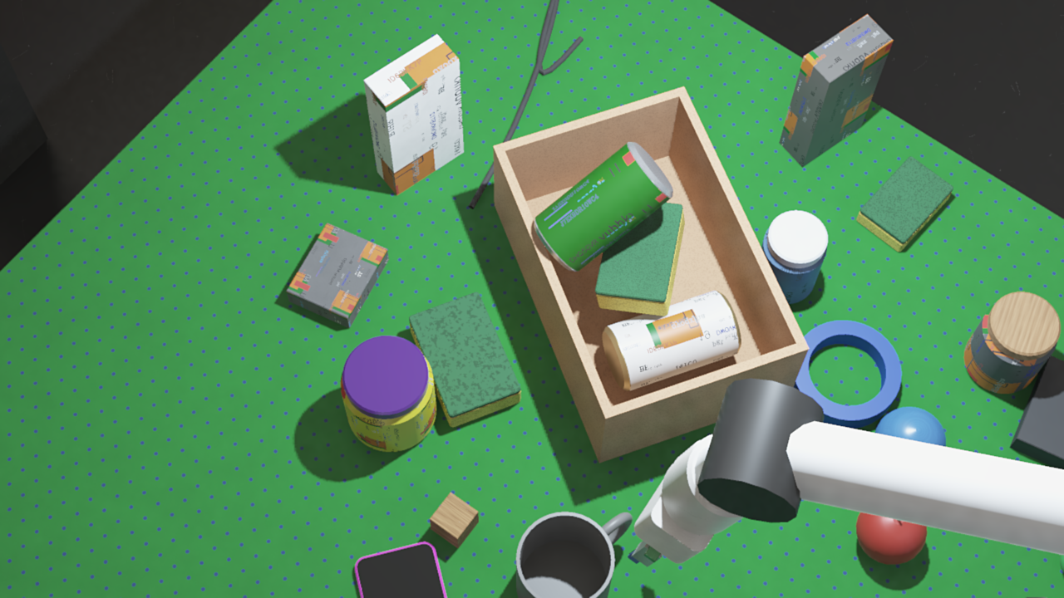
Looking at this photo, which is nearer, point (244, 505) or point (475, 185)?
point (244, 505)

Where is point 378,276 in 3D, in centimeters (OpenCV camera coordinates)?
(-15.5, -2.3, 166.6)

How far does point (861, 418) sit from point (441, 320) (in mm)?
417

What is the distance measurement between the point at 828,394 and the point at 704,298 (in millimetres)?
158

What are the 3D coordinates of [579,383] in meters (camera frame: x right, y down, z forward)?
(0.045, 0.079, 1.552)

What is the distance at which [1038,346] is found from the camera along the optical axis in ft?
5.054

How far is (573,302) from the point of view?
5.436ft

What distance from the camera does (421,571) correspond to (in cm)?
153.3

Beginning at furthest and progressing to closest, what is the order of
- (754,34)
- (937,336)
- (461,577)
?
(754,34) → (937,336) → (461,577)

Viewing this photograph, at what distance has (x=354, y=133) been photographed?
5.712 ft

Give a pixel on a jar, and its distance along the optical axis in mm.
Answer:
(795,252), 1580 mm

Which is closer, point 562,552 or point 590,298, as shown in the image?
point 562,552

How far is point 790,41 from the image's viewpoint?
9.370ft

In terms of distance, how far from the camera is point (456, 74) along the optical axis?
5.225 feet

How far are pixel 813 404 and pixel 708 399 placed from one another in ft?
1.198

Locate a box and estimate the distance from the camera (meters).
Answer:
(834, 90), 1.606 meters

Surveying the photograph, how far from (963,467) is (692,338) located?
0.481 metres

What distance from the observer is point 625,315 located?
1652mm

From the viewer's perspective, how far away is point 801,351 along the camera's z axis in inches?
59.49
